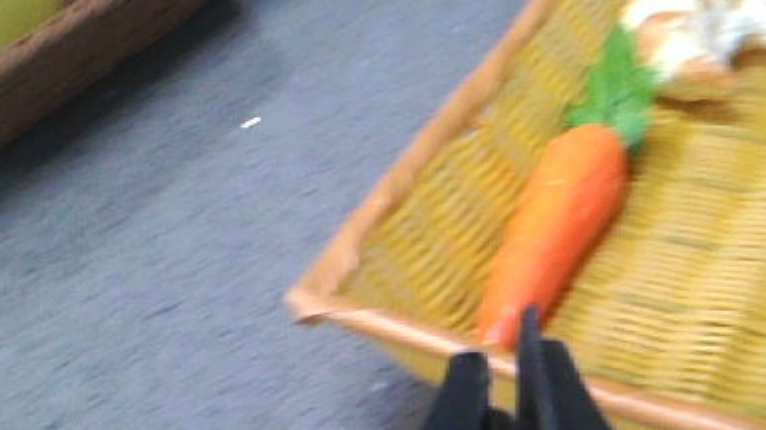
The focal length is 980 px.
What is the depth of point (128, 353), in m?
0.394
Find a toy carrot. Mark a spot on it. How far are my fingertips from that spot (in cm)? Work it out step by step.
Where the fingertips would meet: pixel (518, 423), depth ≈ 11.7 cm
Toy carrot: pixel (572, 196), depth ≈ 41.6 cm
Forward = object depth − fingertip depth = 41.6 − 11.7 = 29.9 cm
Right of the fingertips ≈ 3.0 cm
Down from the fingertips ≈ -1.4 cm
Total distance = √(forward² + right² + down²) = √(29.9² + 3.0² + (-1.4)²) = 30.1 cm
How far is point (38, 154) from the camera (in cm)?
51.5
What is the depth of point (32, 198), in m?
0.483
